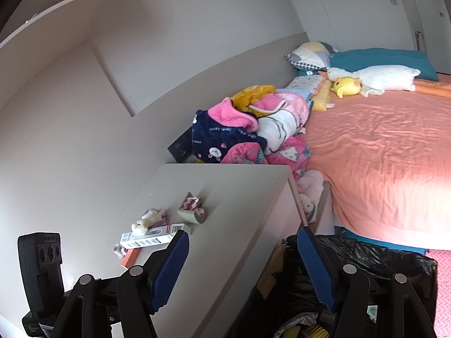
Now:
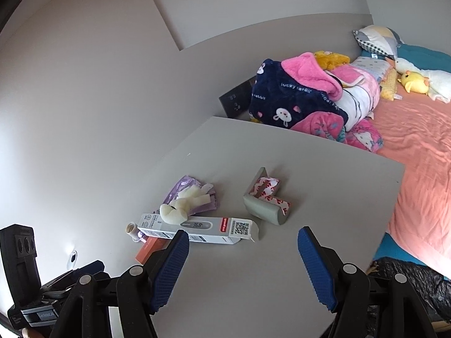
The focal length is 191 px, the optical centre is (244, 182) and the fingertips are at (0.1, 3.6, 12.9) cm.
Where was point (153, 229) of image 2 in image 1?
[129, 241]
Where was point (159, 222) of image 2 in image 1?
[132, 236]
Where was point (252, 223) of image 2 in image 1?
[184, 225]
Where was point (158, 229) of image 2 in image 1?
[132, 240]
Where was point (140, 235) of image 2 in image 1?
[123, 250]
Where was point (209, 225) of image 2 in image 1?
[160, 230]
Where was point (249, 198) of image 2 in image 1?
[181, 210]
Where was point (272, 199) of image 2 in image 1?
[195, 209]
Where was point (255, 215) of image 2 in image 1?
[186, 220]
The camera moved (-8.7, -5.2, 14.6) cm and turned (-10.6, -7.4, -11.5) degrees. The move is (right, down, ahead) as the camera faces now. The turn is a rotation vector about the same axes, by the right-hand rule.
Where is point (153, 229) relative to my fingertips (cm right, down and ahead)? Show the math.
Match in image 1: (129, 241)
Lens distortion: too large to triangulate
Estimated depth ≈ 23.2 cm
Right of the camera ≈ -12.4 cm
Down from the camera ≈ 6.4 cm
Offset = (right, down, depth) - fingertips = (-12.4, 6.4, 23.2) - (0.1, 3.6, 12.9) = (-12.5, 2.8, 10.3) cm
Between the fingers? no
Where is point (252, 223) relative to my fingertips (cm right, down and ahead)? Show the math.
Match in image 1: (184, 225)
Lens distortion: too large to triangulate
Estimated depth ≈ 22.1 cm
Right of the camera = (x - centre x) * depth / focal length = (252 - 244) * 22.1 / 191 = 0.9 cm
Down from the camera = (y - centre y) * depth / focal length = (223 - 182) * 22.1 / 191 = 4.7 cm
Offset = (right, down, depth) - fingertips = (0.9, 4.7, 22.1) - (0.1, 3.6, 12.9) = (0.8, 1.1, 9.2) cm
Between the fingers? no
